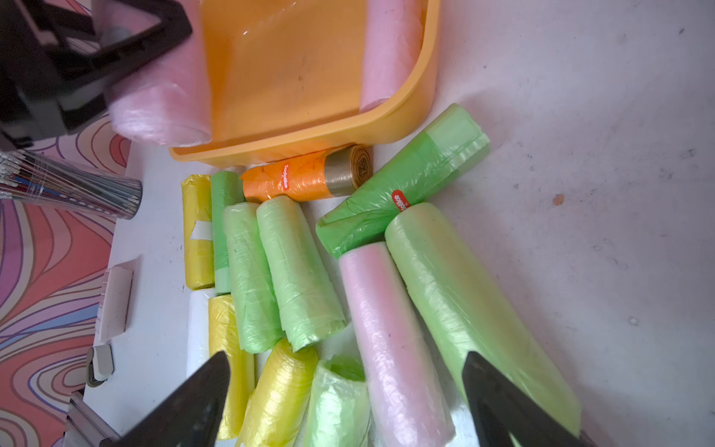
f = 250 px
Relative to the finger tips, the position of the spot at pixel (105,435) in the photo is lower.
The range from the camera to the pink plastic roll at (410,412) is 162 mm.
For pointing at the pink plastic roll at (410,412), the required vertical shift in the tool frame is down.
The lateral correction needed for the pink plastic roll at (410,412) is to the right.
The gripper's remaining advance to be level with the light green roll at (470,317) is 53 mm.
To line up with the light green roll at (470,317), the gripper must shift right.
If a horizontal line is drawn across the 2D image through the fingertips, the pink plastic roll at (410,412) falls below it.
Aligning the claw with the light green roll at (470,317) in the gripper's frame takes 77 mm right and 30 mm down.
